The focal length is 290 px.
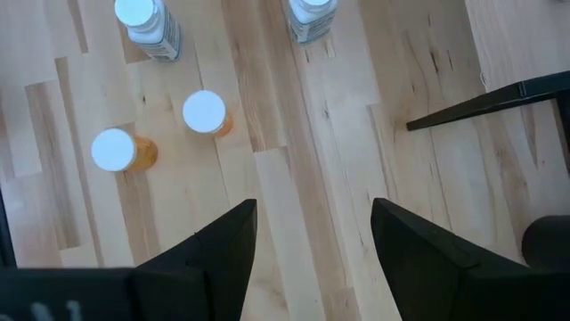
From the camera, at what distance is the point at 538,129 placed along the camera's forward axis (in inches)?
14.83

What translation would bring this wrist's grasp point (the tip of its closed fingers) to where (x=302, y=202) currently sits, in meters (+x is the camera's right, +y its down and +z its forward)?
(0.007, 0.032, 0.259)

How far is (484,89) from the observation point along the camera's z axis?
227mm

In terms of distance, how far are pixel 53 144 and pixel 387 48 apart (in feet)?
1.460

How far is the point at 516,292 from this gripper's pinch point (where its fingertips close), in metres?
0.068

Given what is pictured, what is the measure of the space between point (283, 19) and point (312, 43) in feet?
0.159

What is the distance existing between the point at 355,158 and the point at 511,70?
0.183m

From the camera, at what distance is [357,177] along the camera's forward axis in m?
0.370

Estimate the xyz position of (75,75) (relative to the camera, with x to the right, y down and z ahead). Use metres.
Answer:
(-0.272, -0.112, 0.365)

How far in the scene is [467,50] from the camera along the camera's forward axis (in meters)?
0.377

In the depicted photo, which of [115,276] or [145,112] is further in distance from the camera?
[145,112]

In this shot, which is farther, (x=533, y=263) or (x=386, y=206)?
(x=533, y=263)

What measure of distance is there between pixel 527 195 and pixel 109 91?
0.559 metres

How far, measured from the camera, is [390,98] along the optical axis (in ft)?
1.225

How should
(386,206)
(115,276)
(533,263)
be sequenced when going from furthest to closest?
(533,263) → (386,206) → (115,276)

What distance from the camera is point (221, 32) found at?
37.0 cm

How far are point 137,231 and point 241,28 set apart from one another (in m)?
0.291

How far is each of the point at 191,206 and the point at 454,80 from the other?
37.8 centimetres

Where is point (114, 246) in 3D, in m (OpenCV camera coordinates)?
(-0.219, 0.105, 0.361)

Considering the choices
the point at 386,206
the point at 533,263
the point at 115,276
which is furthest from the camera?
the point at 533,263

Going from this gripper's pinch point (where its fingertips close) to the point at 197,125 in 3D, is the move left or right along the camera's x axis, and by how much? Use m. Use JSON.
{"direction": "left", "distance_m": 0.106}

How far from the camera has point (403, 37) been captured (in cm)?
37.6

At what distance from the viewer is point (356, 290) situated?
36.7 cm

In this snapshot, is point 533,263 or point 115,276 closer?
point 115,276

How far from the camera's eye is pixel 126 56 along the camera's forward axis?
367 millimetres

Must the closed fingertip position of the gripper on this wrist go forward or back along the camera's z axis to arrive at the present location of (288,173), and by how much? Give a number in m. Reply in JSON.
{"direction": "forward", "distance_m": 0.259}

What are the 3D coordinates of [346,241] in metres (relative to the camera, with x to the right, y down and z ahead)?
(0.073, 0.099, 0.368)
